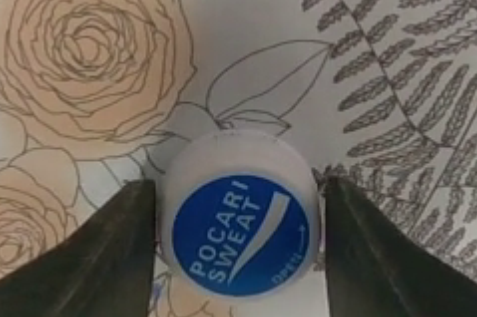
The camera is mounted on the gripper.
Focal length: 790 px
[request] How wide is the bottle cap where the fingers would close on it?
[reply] Approx. 2.7 cm.
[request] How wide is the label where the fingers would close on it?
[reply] Approx. 2.4 cm.
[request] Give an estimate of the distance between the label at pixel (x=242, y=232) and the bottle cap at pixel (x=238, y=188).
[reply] Approx. 0.8 cm.
